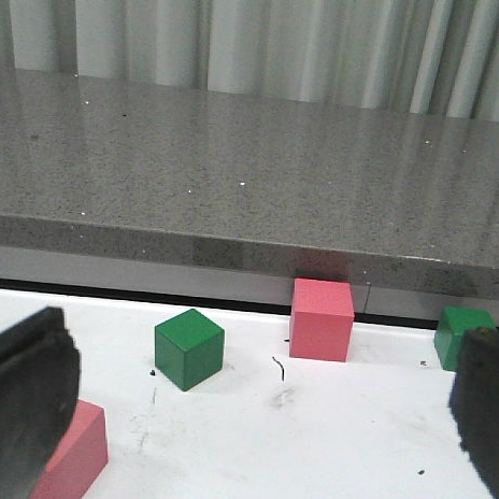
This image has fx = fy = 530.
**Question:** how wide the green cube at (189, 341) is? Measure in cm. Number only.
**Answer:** 7.2

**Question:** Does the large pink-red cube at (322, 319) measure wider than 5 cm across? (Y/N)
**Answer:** Y.

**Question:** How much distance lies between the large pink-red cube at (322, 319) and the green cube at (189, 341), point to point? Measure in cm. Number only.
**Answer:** 13.1

